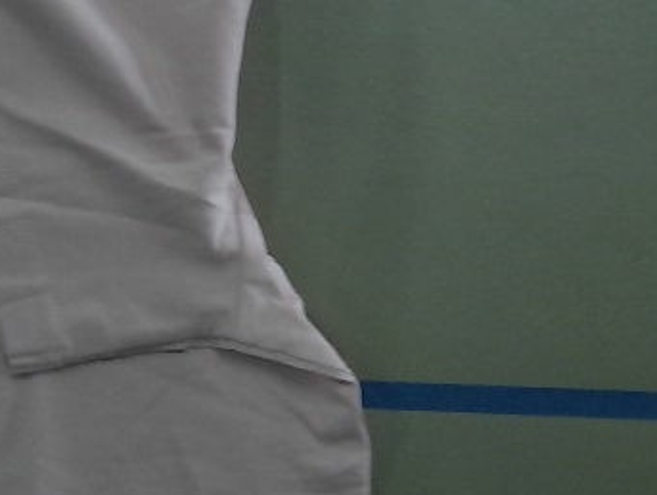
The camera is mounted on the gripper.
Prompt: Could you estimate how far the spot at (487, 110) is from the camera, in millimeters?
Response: Close to 324 millimeters.

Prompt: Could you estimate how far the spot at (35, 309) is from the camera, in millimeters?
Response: Close to 312 millimeters.

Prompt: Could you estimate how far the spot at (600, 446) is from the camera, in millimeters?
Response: Close to 326 millimeters.

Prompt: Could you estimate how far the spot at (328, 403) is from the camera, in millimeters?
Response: Close to 317 millimeters.

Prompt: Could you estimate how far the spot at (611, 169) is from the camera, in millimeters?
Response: Close to 326 millimeters.

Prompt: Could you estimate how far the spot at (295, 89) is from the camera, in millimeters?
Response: Close to 321 millimeters.

